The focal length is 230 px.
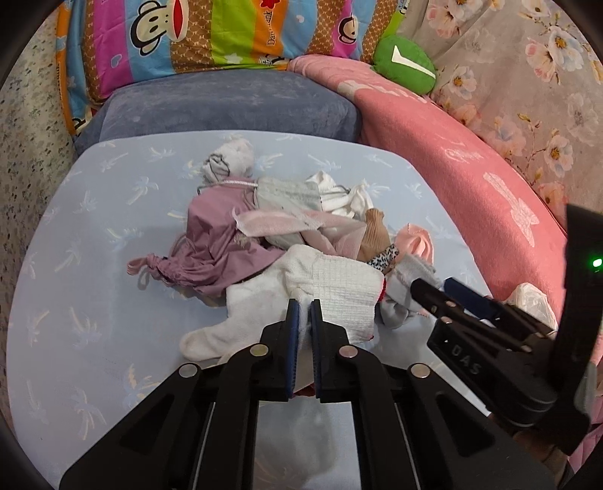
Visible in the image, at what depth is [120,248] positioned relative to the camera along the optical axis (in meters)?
0.18

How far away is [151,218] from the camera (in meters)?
0.21

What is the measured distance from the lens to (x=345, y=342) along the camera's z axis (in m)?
0.09

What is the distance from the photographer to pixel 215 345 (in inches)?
5.16

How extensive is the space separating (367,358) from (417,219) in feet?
0.95

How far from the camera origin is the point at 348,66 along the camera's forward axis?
0.72 meters

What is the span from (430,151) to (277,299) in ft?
1.68

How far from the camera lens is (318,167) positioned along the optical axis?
32.1 centimetres

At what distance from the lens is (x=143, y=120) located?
0.32 metres

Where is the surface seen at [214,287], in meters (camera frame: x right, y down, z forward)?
(-0.066, 0.029, 0.154)

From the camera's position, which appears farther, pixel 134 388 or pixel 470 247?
pixel 470 247

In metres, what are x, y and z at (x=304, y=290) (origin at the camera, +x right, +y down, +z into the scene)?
(-0.002, 0.026, 0.137)

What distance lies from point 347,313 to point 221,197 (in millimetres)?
136

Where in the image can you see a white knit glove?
(301,297)

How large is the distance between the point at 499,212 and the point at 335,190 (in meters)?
0.39

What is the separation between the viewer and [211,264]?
0.534 ft

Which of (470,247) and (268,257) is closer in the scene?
(268,257)

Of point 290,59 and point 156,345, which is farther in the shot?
point 290,59
